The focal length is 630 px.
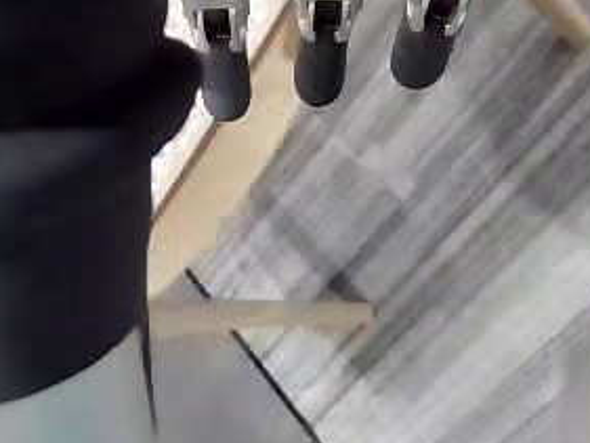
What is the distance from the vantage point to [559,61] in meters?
0.611

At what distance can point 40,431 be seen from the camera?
0.069 m

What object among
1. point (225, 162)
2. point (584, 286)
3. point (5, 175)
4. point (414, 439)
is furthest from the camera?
point (414, 439)

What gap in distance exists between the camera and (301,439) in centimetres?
73.2

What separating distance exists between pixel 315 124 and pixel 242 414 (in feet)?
1.156

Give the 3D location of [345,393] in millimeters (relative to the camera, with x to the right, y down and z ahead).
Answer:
(61, 205, 778)

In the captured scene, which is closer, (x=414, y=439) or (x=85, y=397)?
(x=85, y=397)

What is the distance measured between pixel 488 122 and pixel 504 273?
0.518ft

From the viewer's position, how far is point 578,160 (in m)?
0.606

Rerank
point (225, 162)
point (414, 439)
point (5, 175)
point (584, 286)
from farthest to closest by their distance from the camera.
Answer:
point (414, 439) > point (584, 286) > point (225, 162) > point (5, 175)

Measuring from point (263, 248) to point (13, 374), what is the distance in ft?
2.576

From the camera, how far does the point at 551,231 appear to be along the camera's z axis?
0.625m

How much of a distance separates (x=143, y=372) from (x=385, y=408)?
70.3 cm

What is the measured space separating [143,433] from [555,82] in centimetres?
62.2

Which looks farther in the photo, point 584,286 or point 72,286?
point 584,286

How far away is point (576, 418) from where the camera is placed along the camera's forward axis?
2.029ft

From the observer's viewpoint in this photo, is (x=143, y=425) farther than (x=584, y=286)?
No

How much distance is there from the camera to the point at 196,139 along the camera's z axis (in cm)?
29.6

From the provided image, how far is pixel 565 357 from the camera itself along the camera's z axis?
0.621 metres

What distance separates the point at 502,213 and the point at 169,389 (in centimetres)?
39.2

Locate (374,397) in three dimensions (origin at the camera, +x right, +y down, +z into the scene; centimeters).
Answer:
(9.3, 20.4, 75.3)

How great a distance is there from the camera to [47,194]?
0.180ft

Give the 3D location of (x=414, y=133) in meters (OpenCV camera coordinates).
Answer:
(0.136, -0.100, 0.711)
